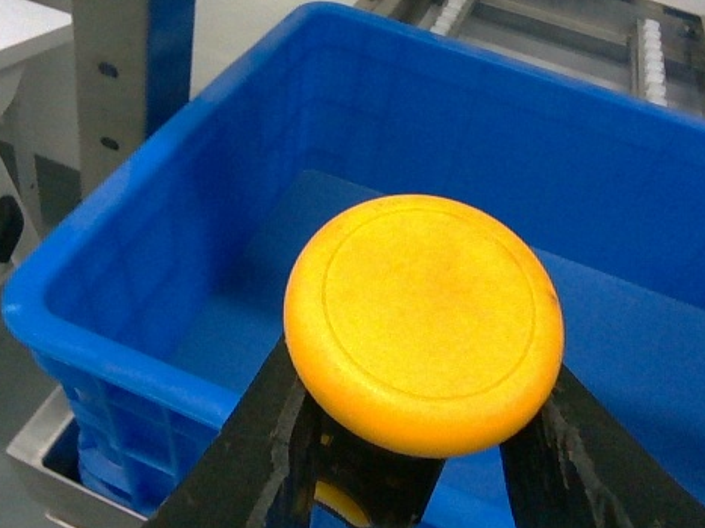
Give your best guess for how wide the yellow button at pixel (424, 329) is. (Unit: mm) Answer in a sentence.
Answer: From the image, the width of the yellow button at pixel (424, 329) is estimated at 35 millimetres.
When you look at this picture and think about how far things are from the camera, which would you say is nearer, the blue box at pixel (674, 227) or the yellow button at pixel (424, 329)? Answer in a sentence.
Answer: Comparing how far the blue box at pixel (674, 227) and the yellow button at pixel (424, 329) are from the camera, the nearer is the yellow button.
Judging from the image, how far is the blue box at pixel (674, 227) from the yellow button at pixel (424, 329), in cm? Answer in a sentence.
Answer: As the crow flies, the blue box at pixel (674, 227) to the yellow button at pixel (424, 329) is 44.6 centimetres.
